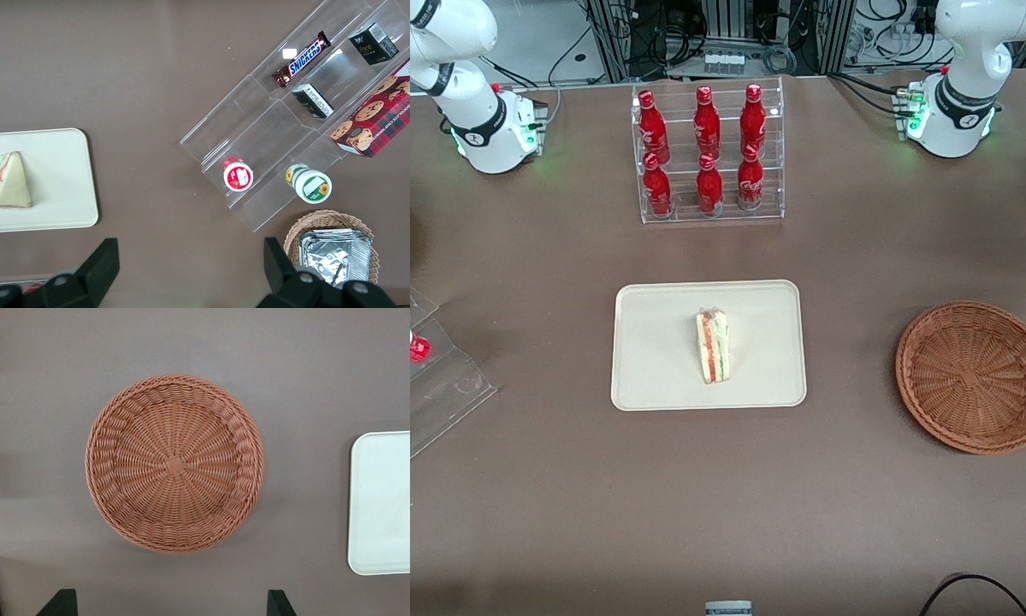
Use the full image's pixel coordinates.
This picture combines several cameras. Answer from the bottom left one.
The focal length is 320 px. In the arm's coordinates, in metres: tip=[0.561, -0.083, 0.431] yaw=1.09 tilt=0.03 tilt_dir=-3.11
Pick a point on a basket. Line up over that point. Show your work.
Basket: pixel (173, 463)
Going straight down, the gripper lands at: (194, 488)
Error right in the picture ≈ -0.037 m
Error up in the picture ≈ 0.044 m
Picture right, in the arm's axes = (cos(yaw), sin(yaw)) = (cos(1.09), sin(1.09)) = (0.462, 0.887)
Picture up, in the arm's axes = (-sin(yaw), cos(yaw)) = (-0.887, 0.462)
Move = error right × picture right + error up × picture up = -0.037 × (0.462, 0.887) + 0.044 × (-0.887, 0.462) = (-0.056, -0.012) m
Target = tip + move = (0.561, -0.083) + (-0.056, -0.012) = (0.505, -0.095) m
Length of the move = √((-0.056)² + (-0.012)²) = 0.057 m
Lined up to begin with (within 0.02 m)? 0.057 ≥ 0.02, so no
